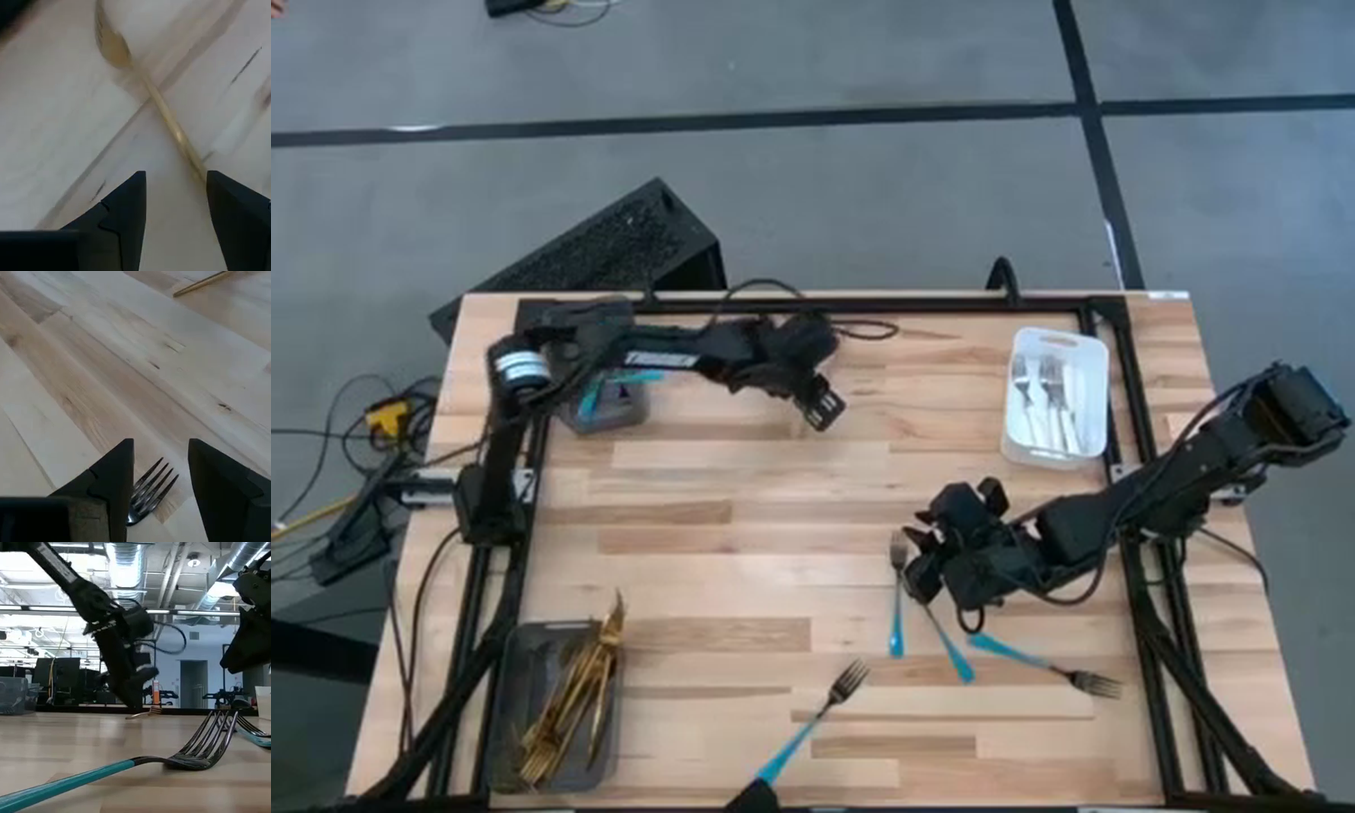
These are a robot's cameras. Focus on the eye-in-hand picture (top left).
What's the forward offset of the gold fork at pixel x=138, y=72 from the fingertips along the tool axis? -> 4.5 centimeters.
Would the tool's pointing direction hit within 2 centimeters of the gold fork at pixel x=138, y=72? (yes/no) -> no
